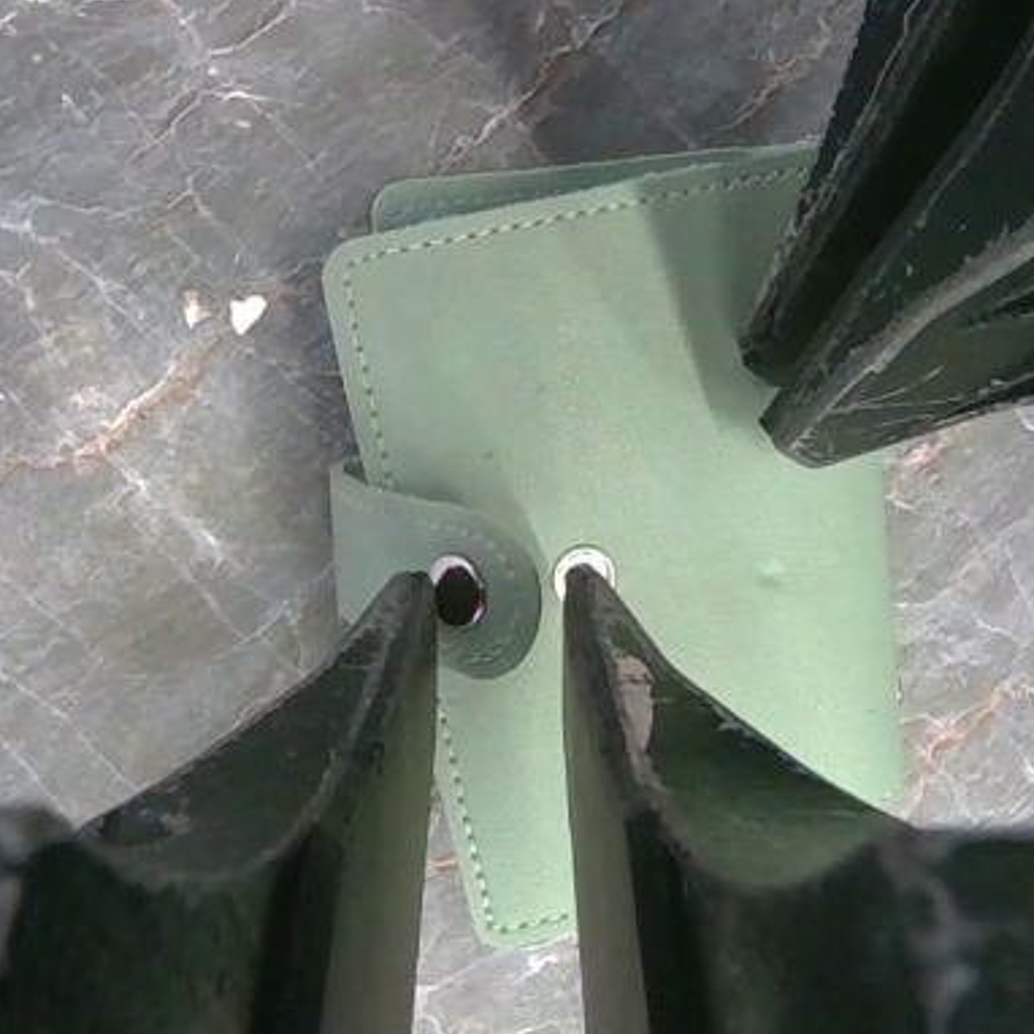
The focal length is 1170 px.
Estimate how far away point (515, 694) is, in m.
0.164
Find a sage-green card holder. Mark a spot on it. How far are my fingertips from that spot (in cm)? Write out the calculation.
Where the fingertips would meet: at (495, 600), depth ≈ 14.9 cm
Sage-green card holder: at (545, 293), depth ≈ 15.6 cm
Forward = object depth - fingertip depth = 15.6 - 14.9 = 0.7 cm
Right of the fingertips ≈ 0.7 cm
Down from the fingertips ≈ -4.0 cm
Straight-line distance = sqrt(forward^2 + right^2 + down^2) = sqrt(0.7^2 + 0.7^2 + (-4.0)^2) = 4.1 cm
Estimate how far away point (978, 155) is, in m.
0.106
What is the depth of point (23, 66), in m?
0.165
